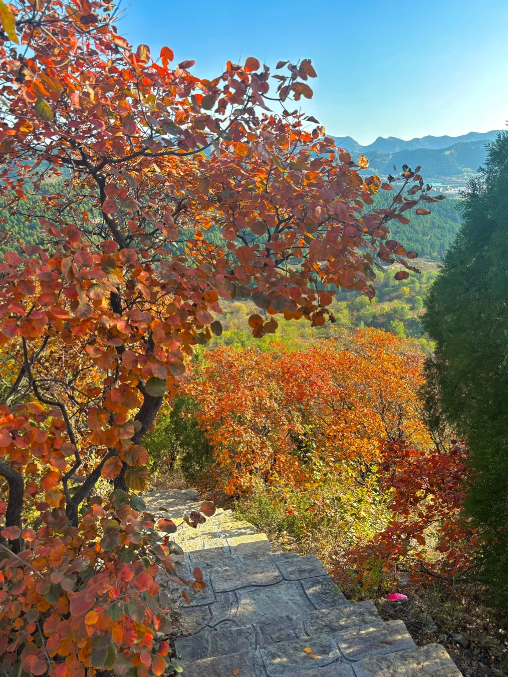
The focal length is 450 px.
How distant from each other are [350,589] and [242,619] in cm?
81

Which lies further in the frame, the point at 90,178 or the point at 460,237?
the point at 460,237

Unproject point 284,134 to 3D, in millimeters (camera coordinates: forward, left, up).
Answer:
(1859, -128, 842)

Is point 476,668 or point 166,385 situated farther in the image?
point 476,668

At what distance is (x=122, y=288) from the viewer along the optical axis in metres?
1.81

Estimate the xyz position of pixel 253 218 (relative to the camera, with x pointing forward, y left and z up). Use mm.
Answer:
(1747, 1, 469)

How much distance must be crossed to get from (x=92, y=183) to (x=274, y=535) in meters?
3.32

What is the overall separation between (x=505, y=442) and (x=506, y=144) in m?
1.77

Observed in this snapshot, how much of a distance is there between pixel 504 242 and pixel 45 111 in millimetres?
2383

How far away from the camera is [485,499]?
97.8 inches

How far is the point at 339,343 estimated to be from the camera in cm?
1498

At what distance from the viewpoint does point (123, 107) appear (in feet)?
5.31

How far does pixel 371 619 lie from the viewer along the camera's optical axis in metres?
2.21

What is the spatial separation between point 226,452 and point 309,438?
2.04m

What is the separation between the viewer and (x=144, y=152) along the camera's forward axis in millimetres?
1584

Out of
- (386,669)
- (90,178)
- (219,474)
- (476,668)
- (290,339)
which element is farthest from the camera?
(290,339)

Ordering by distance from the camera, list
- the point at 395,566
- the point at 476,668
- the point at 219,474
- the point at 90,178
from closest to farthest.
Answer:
the point at 476,668, the point at 90,178, the point at 395,566, the point at 219,474

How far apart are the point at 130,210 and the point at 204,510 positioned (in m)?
1.05

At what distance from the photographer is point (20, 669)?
50.4 inches

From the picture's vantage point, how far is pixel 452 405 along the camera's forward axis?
3761 mm

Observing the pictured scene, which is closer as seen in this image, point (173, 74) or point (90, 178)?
point (173, 74)

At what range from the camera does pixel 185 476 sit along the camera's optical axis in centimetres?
770

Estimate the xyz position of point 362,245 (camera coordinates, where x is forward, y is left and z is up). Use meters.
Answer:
(1.61, -0.39, 0.33)
